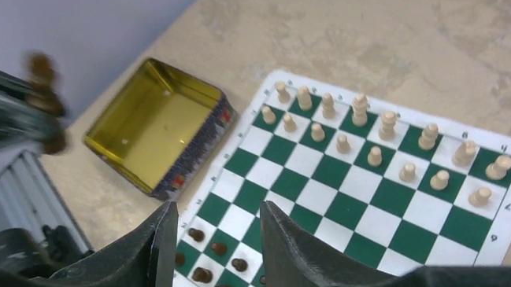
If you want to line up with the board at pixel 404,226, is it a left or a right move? It's right for the board at pixel 404,226.
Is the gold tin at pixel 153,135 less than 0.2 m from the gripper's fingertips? No.
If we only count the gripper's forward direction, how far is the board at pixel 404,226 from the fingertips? Looks like 10.3 cm.
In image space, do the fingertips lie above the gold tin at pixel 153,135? No.
